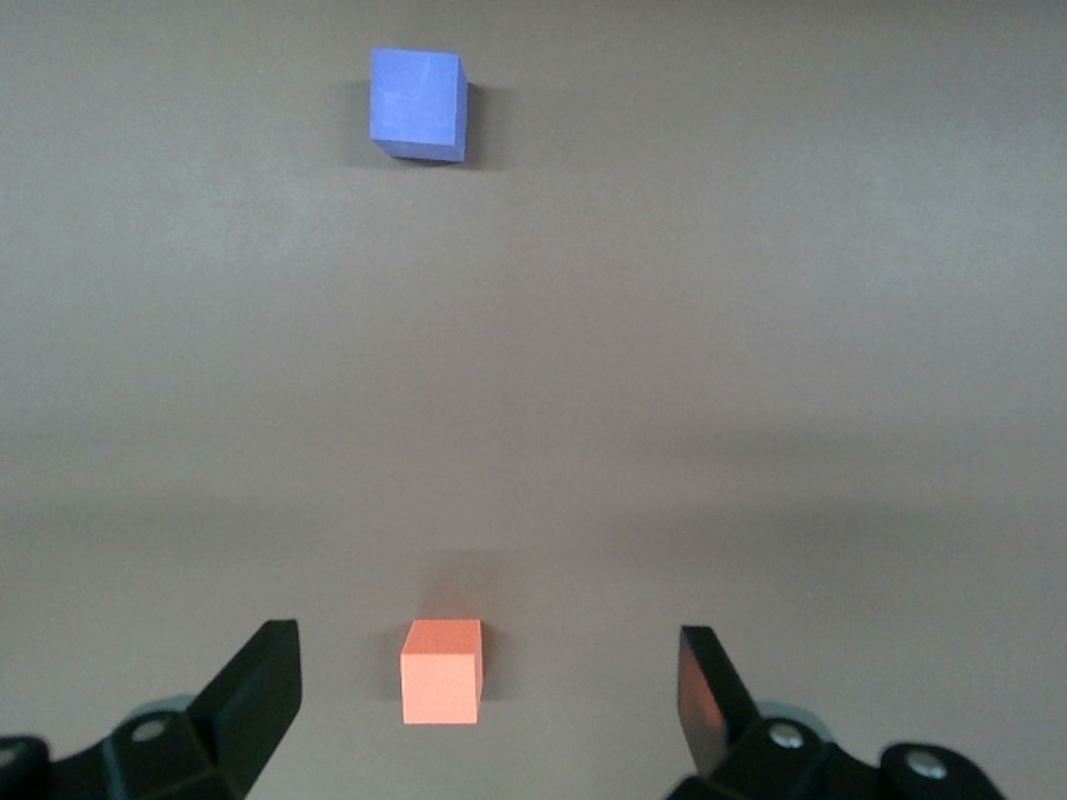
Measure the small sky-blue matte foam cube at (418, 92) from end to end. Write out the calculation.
Physical span ≈ 7.1 cm
Opposite edges: (416, 158), (420, 51)
Apparent span = √((420 - 416)² + (158 - 51)²) = 107 px
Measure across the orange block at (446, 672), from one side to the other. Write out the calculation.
Physical span ≈ 6.5 cm
Opposite edges: (402, 672), (482, 672)
Apparent span = 482 - 402 = 80 px
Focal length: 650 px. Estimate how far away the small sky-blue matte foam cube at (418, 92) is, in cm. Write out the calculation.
Depth = focal length · physical span / apparent span = 650 · 7.1 / 107 = 43.1 cm
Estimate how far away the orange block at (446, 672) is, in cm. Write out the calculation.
Depth = focal length · physical span / apparent span = 650 · 6.5 / 80 = 52.8 cm
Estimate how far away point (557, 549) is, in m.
0.565
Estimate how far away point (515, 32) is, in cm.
49.4
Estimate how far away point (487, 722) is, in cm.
59.4
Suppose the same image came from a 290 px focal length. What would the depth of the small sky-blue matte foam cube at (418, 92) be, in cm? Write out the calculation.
Depth = focal length · physical span / apparent span = 290 · 7.1 / 107 = 19.2 cm
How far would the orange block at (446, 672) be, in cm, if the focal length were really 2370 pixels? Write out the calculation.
Depth = focal length · physical span / apparent span = 2370 · 6.5 / 80 = 192.6 cm
